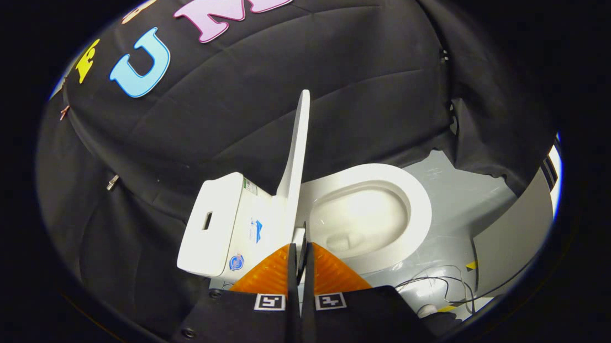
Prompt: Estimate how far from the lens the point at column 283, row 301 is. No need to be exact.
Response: Approx. 0.06 m.

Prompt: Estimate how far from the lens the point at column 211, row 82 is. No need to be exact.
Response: Approx. 0.50 m.

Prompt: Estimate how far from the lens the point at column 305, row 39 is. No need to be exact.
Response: Approx. 0.45 m.

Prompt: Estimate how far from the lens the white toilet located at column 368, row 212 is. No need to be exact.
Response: Approx. 0.61 m.

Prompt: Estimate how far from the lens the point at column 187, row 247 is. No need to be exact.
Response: Approx. 0.38 m.

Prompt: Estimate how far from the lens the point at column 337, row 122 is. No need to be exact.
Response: Approx. 0.71 m.

